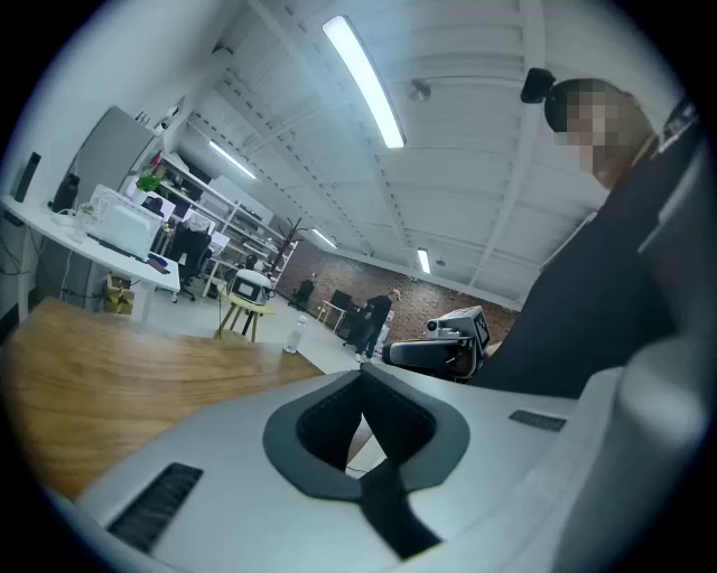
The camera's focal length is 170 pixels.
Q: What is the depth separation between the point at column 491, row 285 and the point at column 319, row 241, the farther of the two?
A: ~1.88 metres
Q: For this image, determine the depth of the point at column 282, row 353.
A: ~0.71 metres
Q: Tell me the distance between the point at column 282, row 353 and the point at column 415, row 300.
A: ~4.53 metres
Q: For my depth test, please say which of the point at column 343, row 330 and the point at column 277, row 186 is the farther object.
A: the point at column 343, row 330
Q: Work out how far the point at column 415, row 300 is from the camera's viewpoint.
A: ~4.79 metres
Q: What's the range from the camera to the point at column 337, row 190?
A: ~3.10 metres
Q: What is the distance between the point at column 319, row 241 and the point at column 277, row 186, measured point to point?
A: ~2.33 metres
